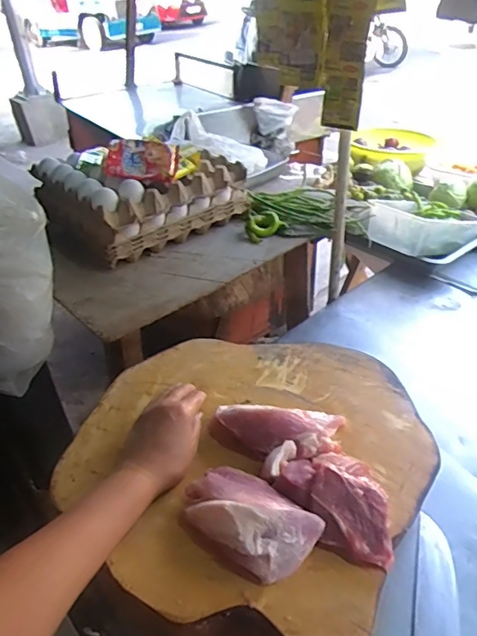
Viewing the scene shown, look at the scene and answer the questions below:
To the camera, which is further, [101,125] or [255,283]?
[101,125]

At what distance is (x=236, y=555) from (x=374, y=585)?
0.129 m

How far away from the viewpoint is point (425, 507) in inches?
24.90

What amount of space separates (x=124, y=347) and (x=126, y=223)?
244 millimetres

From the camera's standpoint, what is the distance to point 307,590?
1.538 ft

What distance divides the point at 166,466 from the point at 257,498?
0.106 meters

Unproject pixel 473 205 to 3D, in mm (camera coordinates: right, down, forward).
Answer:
(552, -266, 1150)

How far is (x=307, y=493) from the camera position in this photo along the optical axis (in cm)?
51.4

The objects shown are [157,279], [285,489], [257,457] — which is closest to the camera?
[285,489]

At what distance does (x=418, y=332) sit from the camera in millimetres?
894

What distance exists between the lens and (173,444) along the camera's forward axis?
1.781ft

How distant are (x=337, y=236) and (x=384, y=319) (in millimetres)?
179

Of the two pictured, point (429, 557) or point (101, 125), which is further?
point (101, 125)

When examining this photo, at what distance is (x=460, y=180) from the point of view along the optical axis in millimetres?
1170

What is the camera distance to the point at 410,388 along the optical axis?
2.537 ft

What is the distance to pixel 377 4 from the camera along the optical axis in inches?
25.31

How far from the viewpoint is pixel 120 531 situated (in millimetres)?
484

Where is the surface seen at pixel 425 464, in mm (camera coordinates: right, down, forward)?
(210, 164, 569)

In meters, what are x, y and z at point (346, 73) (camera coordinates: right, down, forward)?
(0.156, -0.354, 0.702)

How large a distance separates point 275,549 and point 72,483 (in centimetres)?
23.3

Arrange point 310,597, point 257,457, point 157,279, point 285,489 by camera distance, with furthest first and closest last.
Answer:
point 157,279 → point 257,457 → point 285,489 → point 310,597

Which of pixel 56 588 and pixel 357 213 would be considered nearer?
pixel 56 588

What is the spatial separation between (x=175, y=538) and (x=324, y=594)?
151mm
